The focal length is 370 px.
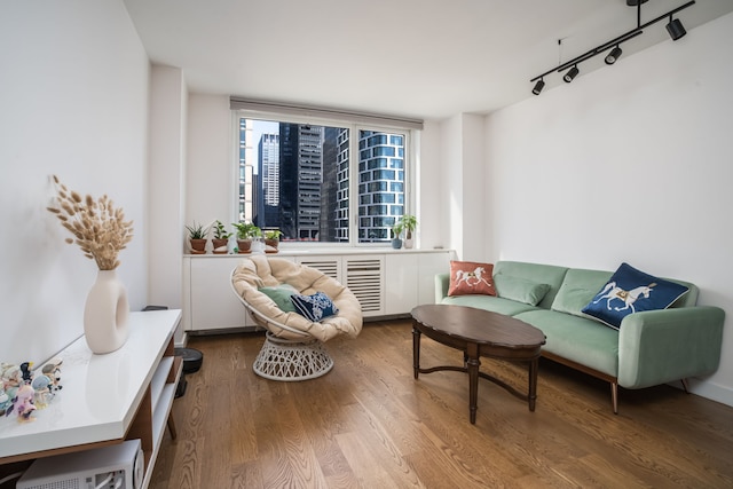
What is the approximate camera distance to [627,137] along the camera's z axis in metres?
3.00

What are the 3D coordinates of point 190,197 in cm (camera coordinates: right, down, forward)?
(-186, -50, 389)

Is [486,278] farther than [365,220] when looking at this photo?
No

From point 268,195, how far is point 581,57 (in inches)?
132

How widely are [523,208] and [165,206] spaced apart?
362cm

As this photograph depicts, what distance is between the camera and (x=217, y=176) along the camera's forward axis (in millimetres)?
3977

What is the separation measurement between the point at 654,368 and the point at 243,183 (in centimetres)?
404

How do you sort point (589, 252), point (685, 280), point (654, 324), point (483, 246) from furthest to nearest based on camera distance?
point (483, 246)
point (589, 252)
point (685, 280)
point (654, 324)

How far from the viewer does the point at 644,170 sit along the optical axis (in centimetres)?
288

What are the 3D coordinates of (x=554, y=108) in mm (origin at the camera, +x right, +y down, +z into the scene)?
(1875, -1357, 3662)

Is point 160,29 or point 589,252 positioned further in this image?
point 589,252

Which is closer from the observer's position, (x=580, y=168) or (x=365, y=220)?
(x=580, y=168)

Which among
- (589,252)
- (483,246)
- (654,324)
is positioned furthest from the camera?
(483,246)

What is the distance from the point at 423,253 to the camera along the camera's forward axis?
4531 mm

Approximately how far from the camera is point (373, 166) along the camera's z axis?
4.82 metres

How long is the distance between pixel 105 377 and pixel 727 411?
3344 mm

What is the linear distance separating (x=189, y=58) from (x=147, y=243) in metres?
1.60

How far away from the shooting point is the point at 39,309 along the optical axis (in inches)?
53.5

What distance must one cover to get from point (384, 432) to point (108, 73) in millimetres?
2518

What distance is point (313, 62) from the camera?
3.13m

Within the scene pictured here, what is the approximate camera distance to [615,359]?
2.25m

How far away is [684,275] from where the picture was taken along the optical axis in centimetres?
262

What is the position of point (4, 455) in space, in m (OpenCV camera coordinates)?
(-0.80, 0.47, 0.82)
